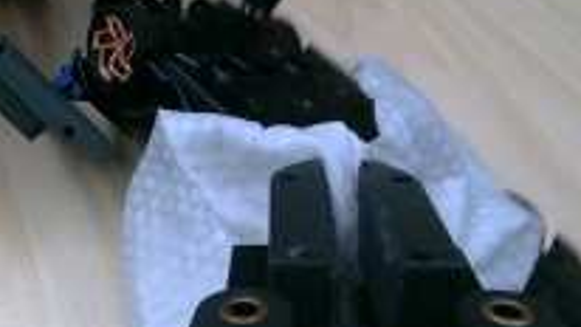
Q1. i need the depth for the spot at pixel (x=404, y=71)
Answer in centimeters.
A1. 22 centimeters

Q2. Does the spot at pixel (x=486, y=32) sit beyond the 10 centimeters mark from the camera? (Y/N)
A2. Y

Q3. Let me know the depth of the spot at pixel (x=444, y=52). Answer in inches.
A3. 9 inches

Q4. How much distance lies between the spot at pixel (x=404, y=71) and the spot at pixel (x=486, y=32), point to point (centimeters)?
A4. 4 centimeters

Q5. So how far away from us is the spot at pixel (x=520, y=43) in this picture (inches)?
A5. 9 inches

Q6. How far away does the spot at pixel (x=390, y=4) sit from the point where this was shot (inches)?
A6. 10 inches

